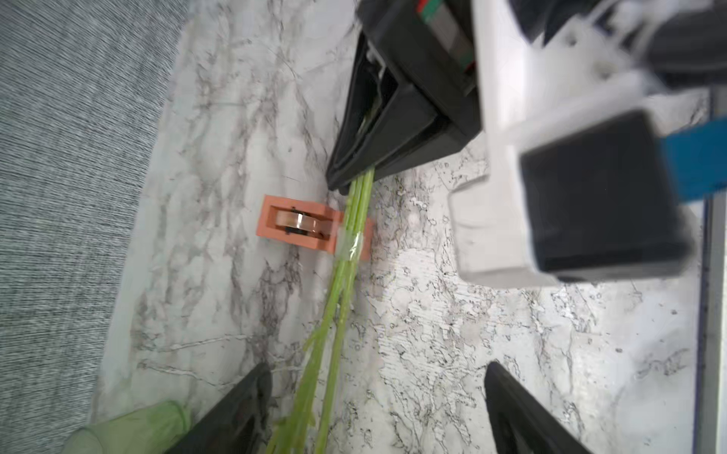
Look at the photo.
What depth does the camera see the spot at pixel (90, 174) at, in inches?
Depth: 16.0 inches.
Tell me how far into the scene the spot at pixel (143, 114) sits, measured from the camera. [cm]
Depth: 42.9 centimeters.
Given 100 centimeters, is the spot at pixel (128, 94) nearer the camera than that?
Yes.
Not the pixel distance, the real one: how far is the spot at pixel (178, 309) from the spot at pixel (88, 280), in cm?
My estimate is 18.2 centimeters.
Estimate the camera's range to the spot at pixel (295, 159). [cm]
33.4 centimeters or so.
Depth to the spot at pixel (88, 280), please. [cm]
It's about 39.7 centimeters away.
